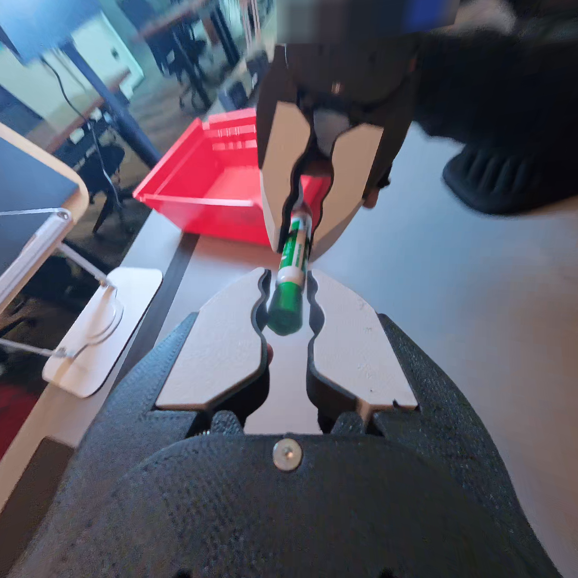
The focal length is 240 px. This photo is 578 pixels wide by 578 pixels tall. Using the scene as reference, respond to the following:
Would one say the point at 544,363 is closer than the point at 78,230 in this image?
Yes

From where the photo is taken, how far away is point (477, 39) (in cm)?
20.3

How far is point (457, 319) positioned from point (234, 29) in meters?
5.550

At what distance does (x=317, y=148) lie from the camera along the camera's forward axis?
0.190 meters

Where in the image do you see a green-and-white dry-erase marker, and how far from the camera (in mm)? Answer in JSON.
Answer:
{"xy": [295, 247], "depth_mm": 157}

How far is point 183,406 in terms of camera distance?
0.205 feet

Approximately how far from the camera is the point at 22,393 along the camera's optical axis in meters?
1.290

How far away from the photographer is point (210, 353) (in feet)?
0.253

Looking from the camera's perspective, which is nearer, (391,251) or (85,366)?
(391,251)

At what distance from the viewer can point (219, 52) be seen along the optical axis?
12.673ft

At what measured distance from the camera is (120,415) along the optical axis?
60 mm

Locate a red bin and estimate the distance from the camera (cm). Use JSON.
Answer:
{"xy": [200, 175], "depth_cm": 51.9}

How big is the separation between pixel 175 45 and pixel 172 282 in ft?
11.060

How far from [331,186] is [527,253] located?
24.7 centimetres

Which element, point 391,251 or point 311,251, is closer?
point 311,251

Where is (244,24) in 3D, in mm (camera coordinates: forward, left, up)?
(796, 145, 869)

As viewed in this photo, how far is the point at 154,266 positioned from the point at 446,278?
0.489 m

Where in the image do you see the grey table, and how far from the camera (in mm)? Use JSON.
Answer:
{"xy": [453, 312], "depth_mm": 255}

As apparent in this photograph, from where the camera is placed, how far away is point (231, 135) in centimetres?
48.0

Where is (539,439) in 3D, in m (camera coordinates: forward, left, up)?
(0.190, -0.196, -0.118)
